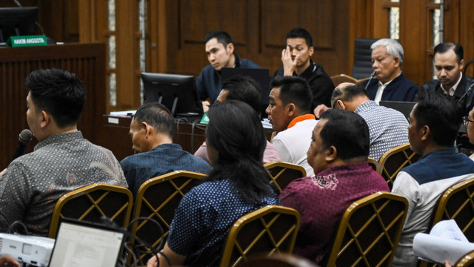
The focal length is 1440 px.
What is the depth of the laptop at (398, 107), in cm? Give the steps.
Edges: (379, 102), (409, 119)
Actual size across the line of sight ≈ 20.0 cm
Size in the image = √((409 - 379)² + (119 - 102)²) = 34 px
Depth = focal length × actual size / size in the image = 1440 × 20.0 / 34 = 847.1 cm
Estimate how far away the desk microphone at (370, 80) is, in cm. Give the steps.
Edges: (375, 71), (365, 89)
Actual size across the line of sight ≈ 15.9 cm
Size in the image = √((375 - 365)² + (89 - 71)²) = 21 px
Depth = focal length × actual size / size in the image = 1440 × 15.9 / 21 = 1090.3 cm
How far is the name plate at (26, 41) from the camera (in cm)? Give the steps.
Edges: (6, 42), (47, 40)
Actual size across the line of sight ≈ 28.1 cm
Size in the image = √((47 - 6)² + (42 - 40)²) = 41 px
Depth = focal length × actual size / size in the image = 1440 × 28.1 / 41 = 986.9 cm
